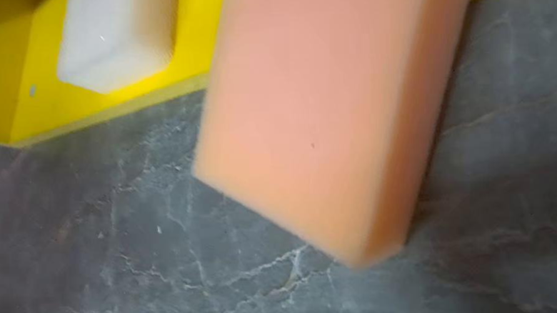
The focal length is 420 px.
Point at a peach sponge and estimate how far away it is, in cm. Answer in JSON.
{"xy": [339, 39], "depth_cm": 11.3}
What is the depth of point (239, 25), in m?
0.14
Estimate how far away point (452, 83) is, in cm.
13.0
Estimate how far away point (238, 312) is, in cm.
16.6
